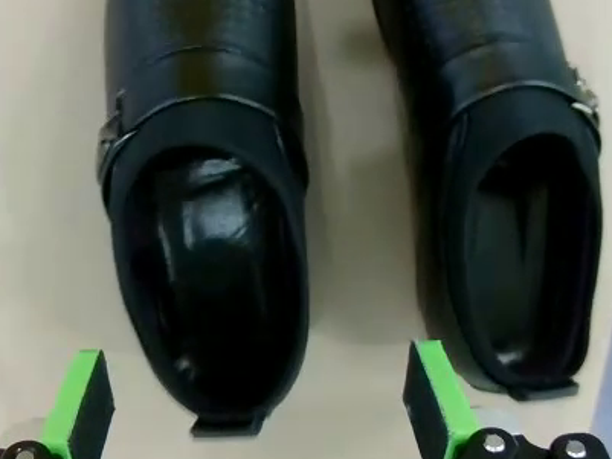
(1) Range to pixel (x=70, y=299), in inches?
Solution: 10.7
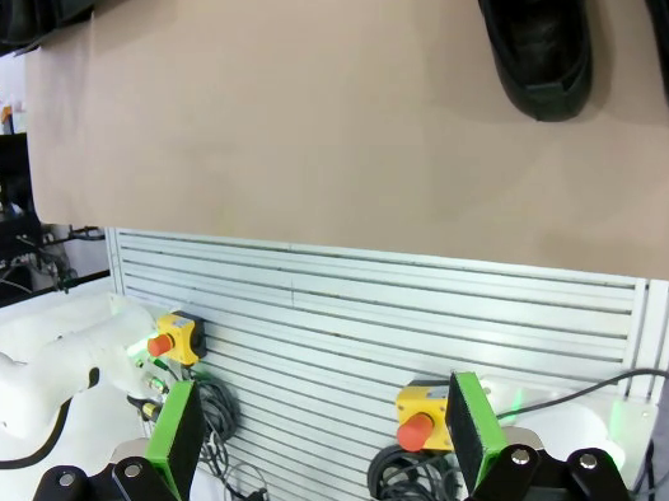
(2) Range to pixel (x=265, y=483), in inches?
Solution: 34.1
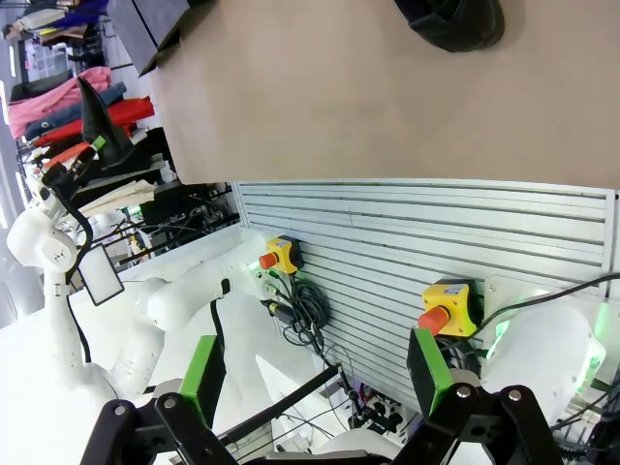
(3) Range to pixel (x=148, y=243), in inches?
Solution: 125.4
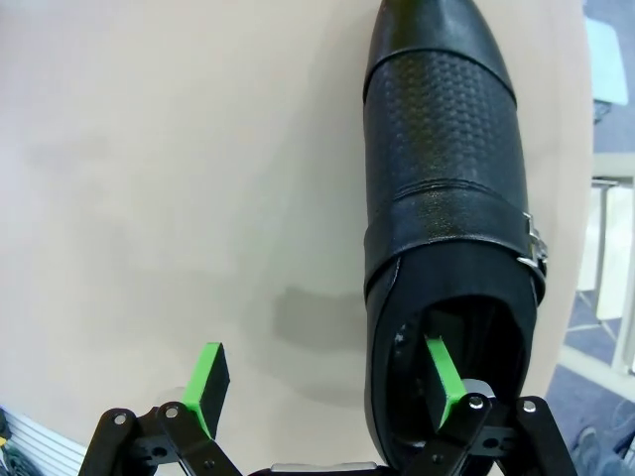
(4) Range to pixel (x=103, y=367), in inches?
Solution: 9.7
